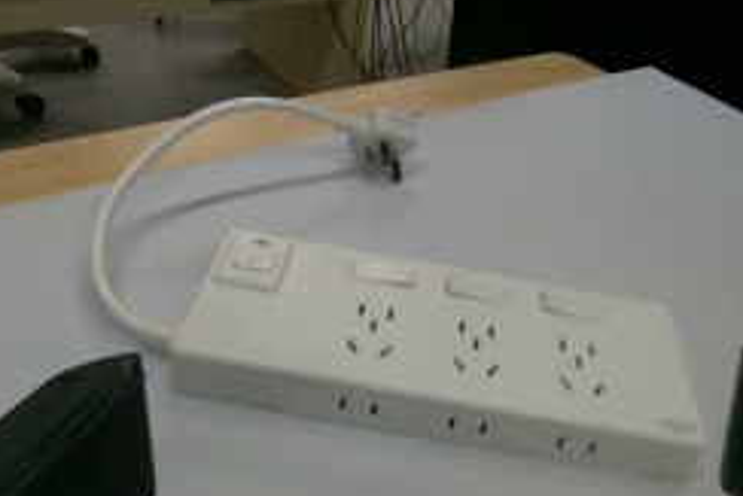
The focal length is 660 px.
Prompt: which is nearer, the plug at 385,132 or the white power strip
Response: The white power strip

Prompt: What's the biggest dimension of the white power strip? I need it in centimeters. No need to be exact. Spell it out.
Response: Twenty-one centimetres

